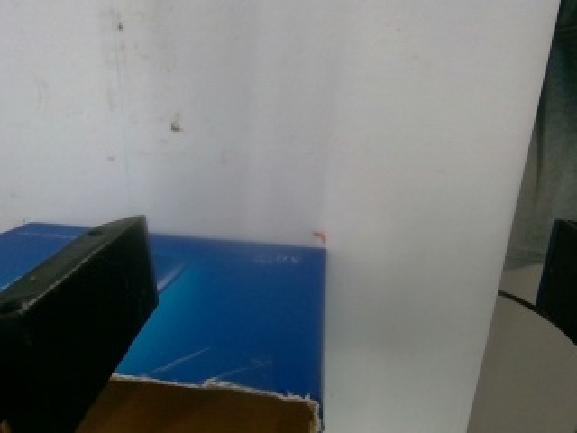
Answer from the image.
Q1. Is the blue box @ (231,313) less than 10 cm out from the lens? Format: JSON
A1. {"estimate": false}

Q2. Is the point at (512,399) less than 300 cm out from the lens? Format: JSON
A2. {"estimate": true}

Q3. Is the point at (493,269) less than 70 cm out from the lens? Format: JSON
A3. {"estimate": true}

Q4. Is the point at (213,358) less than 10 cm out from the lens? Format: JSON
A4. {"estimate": false}

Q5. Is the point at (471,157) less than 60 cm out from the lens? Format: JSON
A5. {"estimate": true}

